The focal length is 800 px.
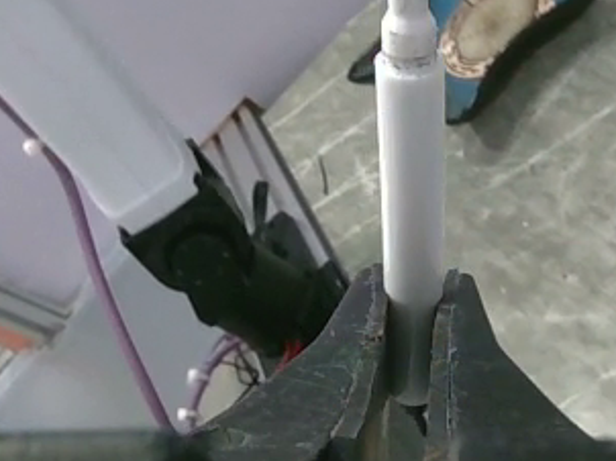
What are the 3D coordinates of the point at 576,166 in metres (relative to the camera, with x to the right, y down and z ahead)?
(0.163, -0.039, 0.471)

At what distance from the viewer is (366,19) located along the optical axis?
74.1 centimetres

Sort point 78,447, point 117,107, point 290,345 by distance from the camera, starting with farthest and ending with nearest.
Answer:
point 290,345 → point 117,107 → point 78,447

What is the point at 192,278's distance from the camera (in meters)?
0.506

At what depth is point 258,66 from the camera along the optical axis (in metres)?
0.797

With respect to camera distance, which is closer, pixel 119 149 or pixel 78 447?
pixel 78 447

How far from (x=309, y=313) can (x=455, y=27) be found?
249 millimetres

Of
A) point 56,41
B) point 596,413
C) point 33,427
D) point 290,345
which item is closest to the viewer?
point 596,413

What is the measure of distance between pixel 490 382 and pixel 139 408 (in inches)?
24.74

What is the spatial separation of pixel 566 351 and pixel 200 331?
13.70 inches

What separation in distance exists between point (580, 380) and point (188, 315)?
0.388 metres

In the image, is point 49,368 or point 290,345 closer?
point 290,345

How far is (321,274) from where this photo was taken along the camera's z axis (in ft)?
1.936

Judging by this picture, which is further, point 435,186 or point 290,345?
point 290,345

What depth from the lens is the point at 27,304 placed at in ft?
2.766

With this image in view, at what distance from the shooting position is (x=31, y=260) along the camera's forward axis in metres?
0.836

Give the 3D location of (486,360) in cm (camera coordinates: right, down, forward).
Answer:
(2.2, 1.6, 9.8)

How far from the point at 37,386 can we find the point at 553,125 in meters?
0.578

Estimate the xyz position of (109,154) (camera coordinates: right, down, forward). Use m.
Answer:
(-0.107, -0.042, 0.461)

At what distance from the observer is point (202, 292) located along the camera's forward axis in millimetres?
514

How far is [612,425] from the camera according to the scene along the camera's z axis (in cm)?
37.7

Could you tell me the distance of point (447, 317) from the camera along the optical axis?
11.6cm

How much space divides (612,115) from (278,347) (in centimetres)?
27.2
